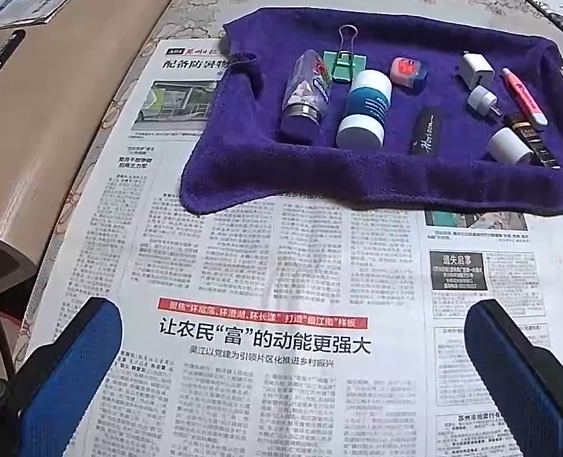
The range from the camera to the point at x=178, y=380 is 234 millimetres.
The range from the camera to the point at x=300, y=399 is 227 millimetres.
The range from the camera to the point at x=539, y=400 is 68 millimetres.
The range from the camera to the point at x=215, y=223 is 292 millimetres.
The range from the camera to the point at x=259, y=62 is 329 millimetres.
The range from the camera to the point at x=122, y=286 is 266 millimetres.
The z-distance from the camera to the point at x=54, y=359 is 79 millimetres.
